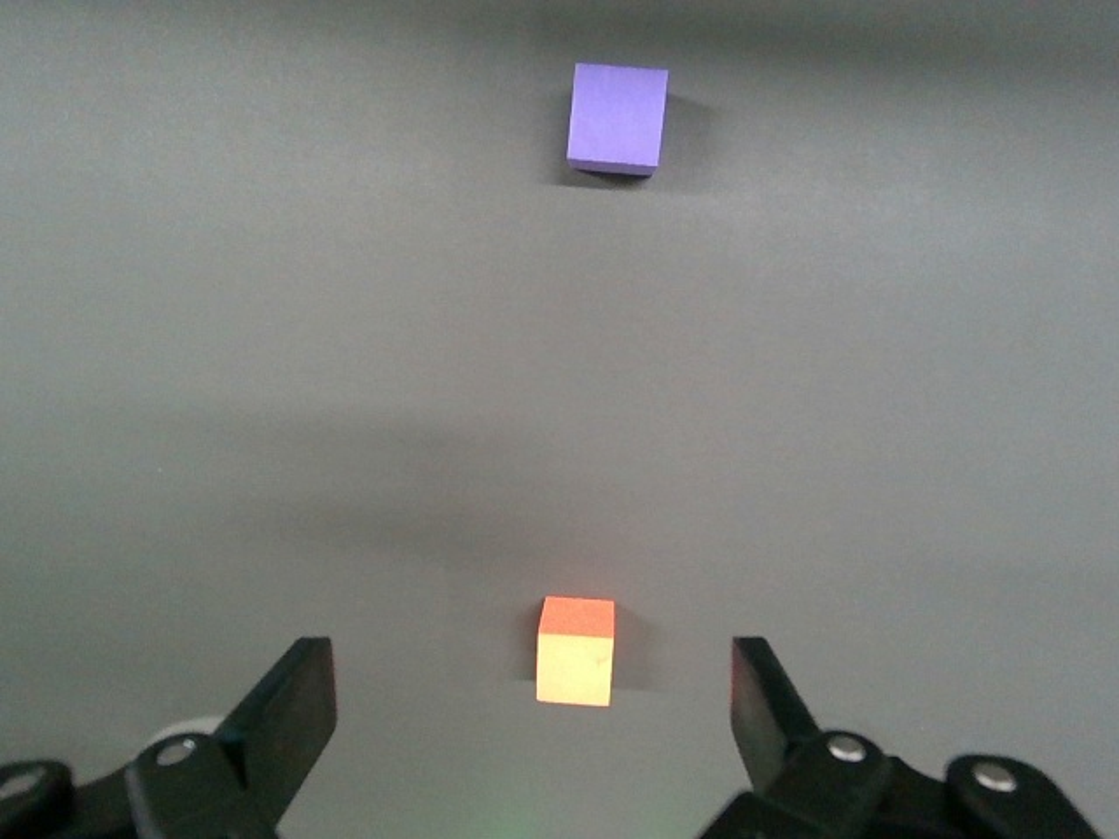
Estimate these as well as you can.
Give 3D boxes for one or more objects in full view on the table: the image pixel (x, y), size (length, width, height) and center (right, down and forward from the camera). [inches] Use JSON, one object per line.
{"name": "orange and yellow block", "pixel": [576, 635], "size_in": [2.8, 2.3, 2.4], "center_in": [0.6, 7.5, 22.4]}

